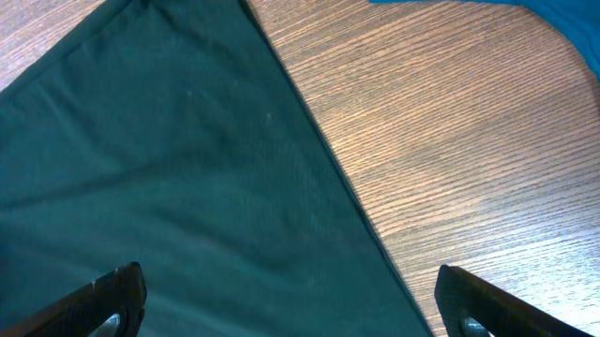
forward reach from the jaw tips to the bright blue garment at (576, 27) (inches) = 5.1
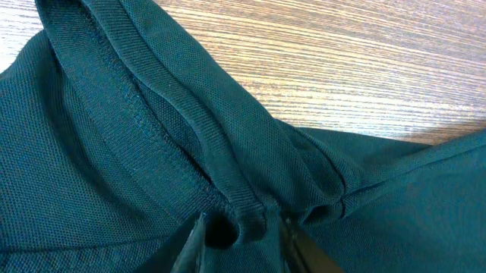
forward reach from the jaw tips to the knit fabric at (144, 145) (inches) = 0.8
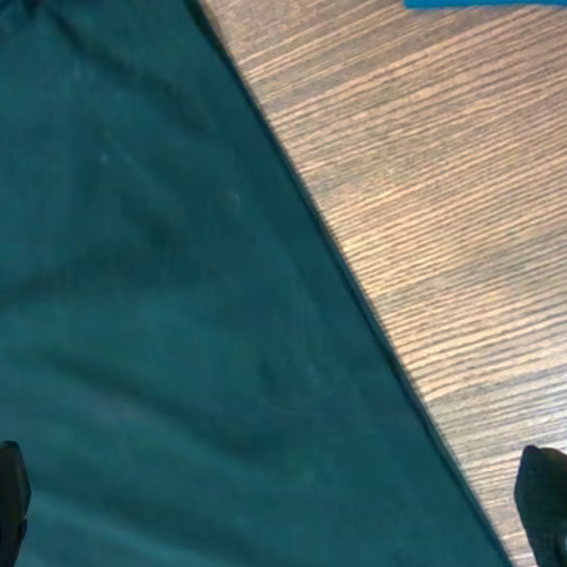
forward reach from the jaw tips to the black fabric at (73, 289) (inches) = 6.1
